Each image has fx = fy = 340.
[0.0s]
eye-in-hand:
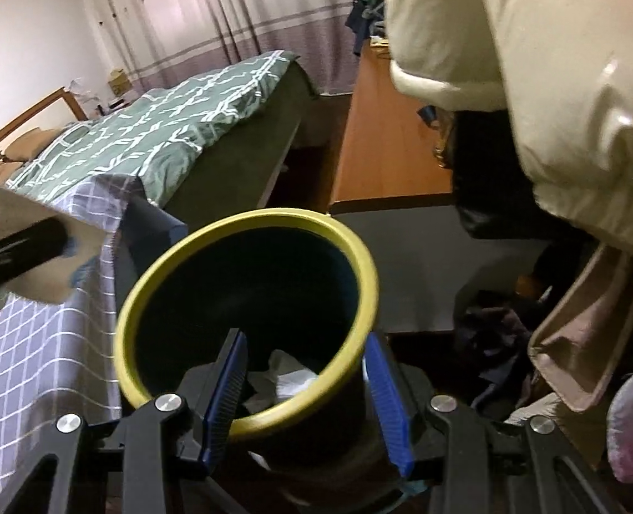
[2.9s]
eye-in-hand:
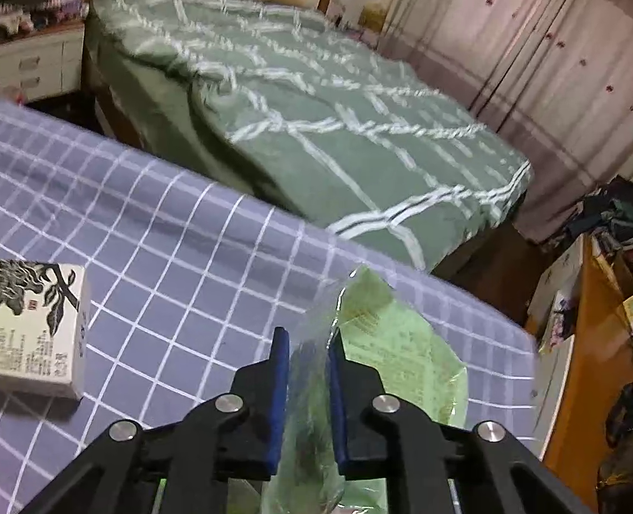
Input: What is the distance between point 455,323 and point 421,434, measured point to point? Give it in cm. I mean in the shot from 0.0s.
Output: 68.2
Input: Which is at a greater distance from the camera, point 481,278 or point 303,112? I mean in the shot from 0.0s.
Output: point 303,112
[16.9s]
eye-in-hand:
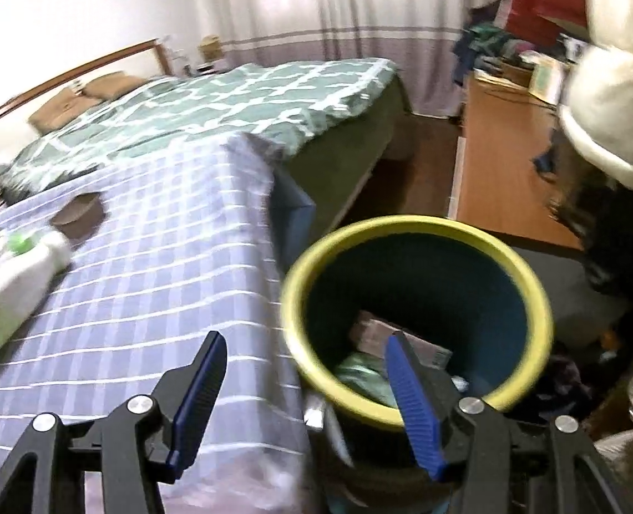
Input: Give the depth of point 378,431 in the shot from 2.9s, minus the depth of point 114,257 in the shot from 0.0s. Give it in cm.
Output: -28.4
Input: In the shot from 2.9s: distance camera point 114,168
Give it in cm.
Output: 23.3
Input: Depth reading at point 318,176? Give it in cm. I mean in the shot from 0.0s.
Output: 187.7
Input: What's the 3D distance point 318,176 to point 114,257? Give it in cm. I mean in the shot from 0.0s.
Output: 160.7
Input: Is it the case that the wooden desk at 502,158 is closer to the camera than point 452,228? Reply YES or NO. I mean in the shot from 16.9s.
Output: NO
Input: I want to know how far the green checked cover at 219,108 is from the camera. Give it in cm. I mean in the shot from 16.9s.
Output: 134.0
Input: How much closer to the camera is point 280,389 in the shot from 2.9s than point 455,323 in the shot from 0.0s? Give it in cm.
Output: 60.2
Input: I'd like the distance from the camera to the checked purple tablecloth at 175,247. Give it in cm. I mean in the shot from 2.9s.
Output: 22.5
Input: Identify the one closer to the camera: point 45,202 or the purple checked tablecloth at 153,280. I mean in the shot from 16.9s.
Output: purple checked tablecloth at 153,280
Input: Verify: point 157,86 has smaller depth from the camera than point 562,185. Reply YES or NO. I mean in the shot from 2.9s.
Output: YES
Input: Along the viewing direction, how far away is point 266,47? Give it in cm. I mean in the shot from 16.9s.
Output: 276.9
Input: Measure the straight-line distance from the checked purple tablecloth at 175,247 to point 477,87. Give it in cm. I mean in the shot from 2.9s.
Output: 288.3
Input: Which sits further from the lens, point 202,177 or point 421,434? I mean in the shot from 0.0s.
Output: point 202,177
